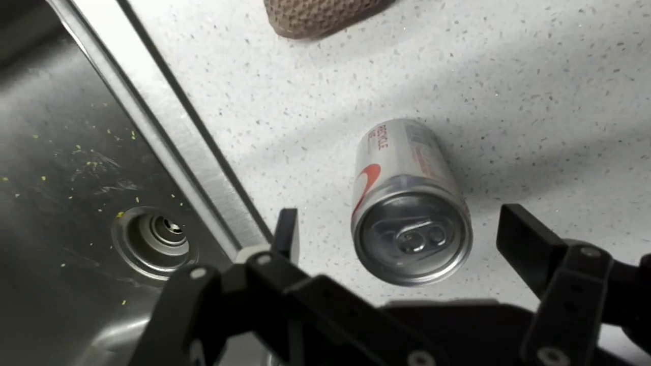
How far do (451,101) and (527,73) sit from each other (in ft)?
0.158

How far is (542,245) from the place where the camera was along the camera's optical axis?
127 millimetres

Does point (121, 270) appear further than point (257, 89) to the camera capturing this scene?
Yes

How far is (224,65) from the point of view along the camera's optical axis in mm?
257

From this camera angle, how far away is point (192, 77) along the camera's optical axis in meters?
0.263

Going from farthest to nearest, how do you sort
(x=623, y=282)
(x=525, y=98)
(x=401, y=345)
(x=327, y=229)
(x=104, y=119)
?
(x=104, y=119) → (x=327, y=229) → (x=525, y=98) → (x=623, y=282) → (x=401, y=345)

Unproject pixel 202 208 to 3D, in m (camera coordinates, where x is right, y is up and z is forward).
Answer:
(-0.103, -0.020, 0.306)

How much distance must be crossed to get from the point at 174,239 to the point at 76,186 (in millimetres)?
127

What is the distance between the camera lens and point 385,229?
0.583 ft

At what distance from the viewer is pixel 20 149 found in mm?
422

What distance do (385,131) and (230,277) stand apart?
15.5cm

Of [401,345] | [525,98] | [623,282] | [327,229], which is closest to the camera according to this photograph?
[401,345]

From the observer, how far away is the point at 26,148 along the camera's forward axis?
42.1 centimetres

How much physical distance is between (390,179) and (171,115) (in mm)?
180

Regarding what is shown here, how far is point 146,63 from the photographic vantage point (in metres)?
0.261

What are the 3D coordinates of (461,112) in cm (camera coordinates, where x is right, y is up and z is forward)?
(9.1, 4.8, 25.4)

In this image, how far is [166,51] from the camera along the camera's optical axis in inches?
10.10

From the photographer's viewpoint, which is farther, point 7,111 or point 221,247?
point 7,111

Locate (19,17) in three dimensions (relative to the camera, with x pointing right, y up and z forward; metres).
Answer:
(-0.251, 0.135, 0.304)

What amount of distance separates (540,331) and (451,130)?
0.202 m

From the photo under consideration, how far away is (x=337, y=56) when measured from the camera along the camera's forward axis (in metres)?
0.246
